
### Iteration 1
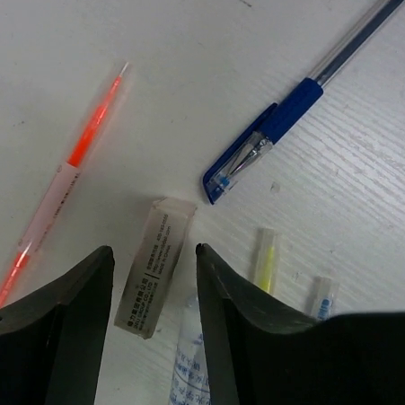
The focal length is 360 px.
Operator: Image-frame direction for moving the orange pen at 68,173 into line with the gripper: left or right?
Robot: Right
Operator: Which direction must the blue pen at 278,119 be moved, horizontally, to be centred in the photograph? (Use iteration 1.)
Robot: Left

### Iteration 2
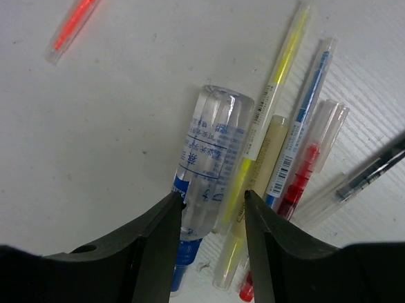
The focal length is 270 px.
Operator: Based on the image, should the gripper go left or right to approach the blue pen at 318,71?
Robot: Right
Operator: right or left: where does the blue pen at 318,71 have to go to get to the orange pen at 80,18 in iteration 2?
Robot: Left
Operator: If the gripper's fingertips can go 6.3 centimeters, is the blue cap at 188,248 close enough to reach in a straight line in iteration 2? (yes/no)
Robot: Yes
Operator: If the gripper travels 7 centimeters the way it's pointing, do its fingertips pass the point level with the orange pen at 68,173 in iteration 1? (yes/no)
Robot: Yes
